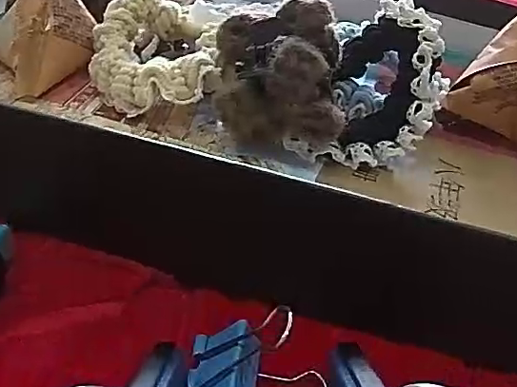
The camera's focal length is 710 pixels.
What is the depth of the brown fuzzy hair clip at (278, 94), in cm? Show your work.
Actual size ≈ 4.4 cm
Endpoints: (272, 17), (282, 140)
Size in the image = √((282 - 272)² + (140 - 17)²) = 123 px
Distance from the camera = focal length × actual size / size in the image = 710 × 4.4 / 123 = 25.4 cm
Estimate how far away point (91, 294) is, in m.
0.191
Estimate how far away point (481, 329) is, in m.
0.178
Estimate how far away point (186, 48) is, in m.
0.291
